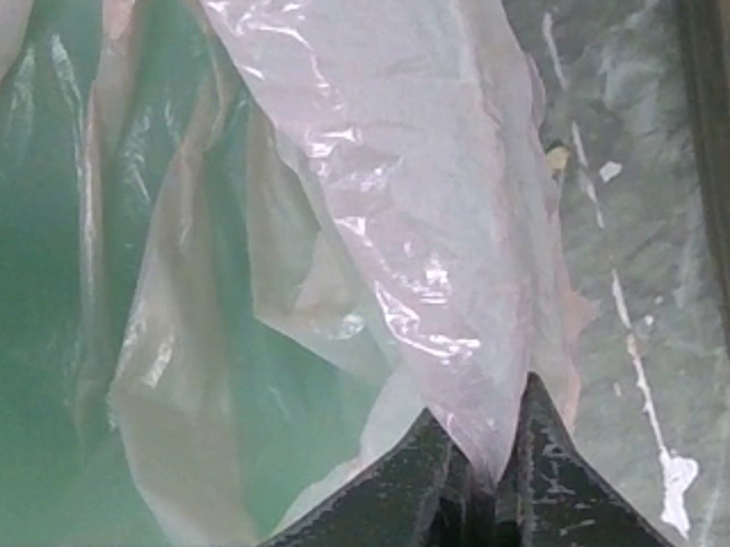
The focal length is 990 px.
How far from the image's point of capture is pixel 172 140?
1.158 feet

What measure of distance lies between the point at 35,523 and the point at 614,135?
248 mm

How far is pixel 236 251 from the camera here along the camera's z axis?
0.353 meters

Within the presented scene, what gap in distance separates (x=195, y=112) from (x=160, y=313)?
7.0cm

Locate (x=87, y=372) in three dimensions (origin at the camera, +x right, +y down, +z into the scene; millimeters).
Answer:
(-95, 35, 367)

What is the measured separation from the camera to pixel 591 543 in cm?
8.0

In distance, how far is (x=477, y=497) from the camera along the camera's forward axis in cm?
9.3

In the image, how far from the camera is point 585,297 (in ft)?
1.224

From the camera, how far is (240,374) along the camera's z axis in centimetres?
35.6

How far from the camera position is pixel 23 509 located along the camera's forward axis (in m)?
0.365

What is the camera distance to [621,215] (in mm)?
367

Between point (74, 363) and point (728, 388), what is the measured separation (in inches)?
9.63

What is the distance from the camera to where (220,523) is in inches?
14.05

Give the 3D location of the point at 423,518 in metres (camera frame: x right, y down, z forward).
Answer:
(0.005, 0.022, 0.088)

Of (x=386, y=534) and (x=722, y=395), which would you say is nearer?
(x=386, y=534)

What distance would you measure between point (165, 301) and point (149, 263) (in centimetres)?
1.4

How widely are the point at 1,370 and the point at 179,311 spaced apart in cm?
6.8

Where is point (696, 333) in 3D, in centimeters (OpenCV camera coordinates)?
(13.0, 2.4, 37.2)

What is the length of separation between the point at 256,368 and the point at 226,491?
0.044 metres

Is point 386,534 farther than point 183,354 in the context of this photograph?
No
